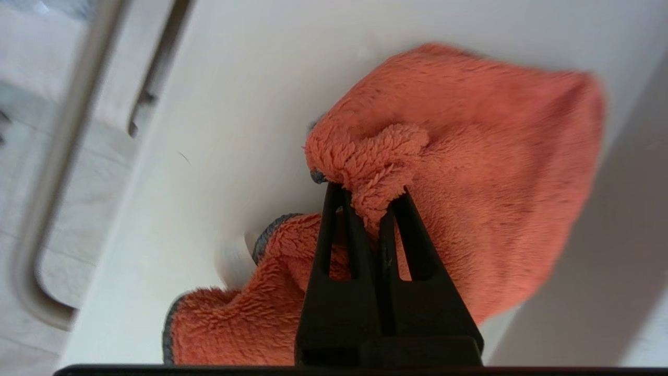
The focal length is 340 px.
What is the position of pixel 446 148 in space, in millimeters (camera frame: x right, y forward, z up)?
(46, 139, 19)

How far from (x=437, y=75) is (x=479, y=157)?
0.129 feet

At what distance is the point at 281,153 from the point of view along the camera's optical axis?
0.542ft

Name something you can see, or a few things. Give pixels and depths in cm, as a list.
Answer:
- towel (469, 183): 14.3 cm

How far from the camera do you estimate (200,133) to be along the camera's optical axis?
0.163m

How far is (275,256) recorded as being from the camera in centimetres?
12.9

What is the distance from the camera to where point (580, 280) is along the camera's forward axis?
17.2 centimetres

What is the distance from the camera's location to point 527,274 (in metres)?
0.150

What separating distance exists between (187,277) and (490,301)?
0.477 feet

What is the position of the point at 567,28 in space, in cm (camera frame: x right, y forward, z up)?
(11.4, 16.3, 8.1)

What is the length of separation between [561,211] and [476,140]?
52 millimetres

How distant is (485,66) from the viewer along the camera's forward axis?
0.475ft

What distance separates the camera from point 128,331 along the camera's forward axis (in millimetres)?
175

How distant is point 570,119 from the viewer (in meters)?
0.146

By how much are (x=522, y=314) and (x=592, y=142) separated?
103 millimetres
